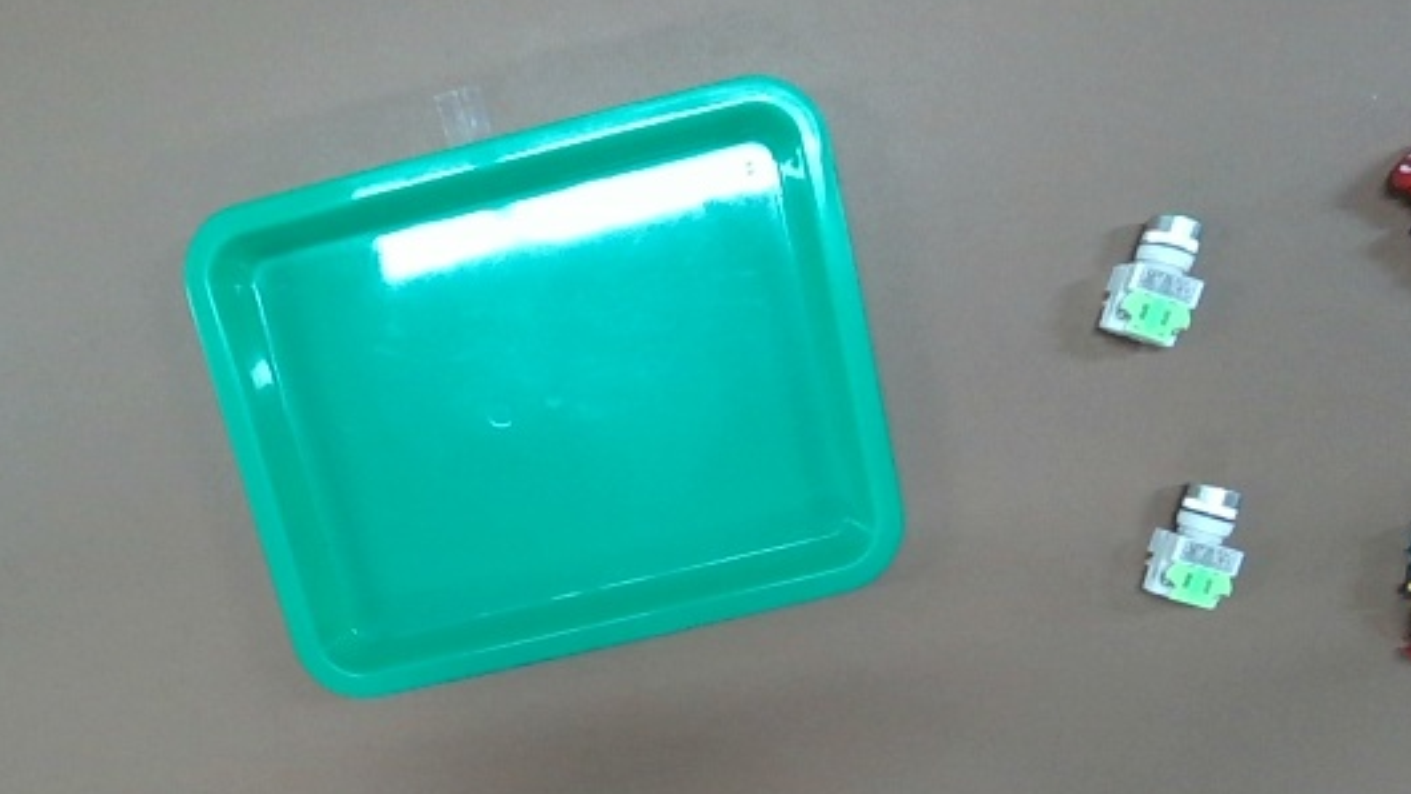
Q: Which direction, left or right, would a camera pan that heads toward the green buttons seen at [1154, 283]? Return JSON.
A: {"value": "right"}
Q: If you rescaled a life-size picture of the green tray seen at [555, 377] to the real size of the green buttons seen at [1154, 283], would it get bigger? Return JSON.
A: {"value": "no"}
